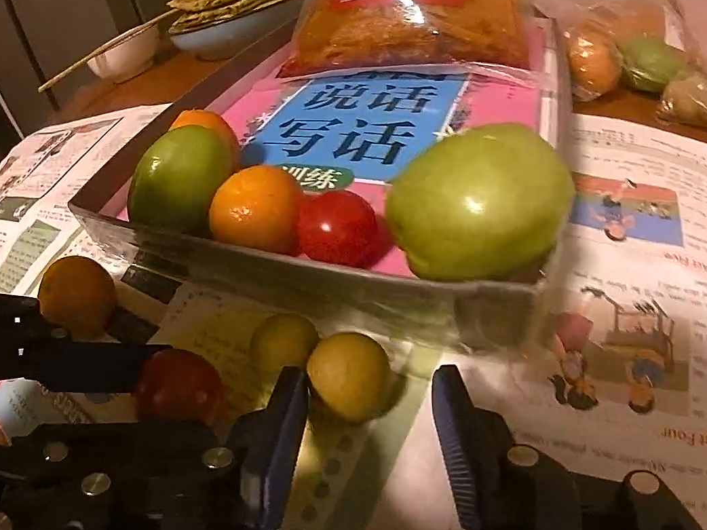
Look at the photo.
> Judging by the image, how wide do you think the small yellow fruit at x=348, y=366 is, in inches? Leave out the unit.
0.9
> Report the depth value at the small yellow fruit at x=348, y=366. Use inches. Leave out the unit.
4.5
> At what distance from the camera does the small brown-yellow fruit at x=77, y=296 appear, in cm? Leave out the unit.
14.7
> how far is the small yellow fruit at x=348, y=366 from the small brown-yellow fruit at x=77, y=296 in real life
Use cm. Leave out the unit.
12.6
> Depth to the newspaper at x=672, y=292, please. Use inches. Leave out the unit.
5.2
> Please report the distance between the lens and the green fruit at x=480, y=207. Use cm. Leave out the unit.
9.1
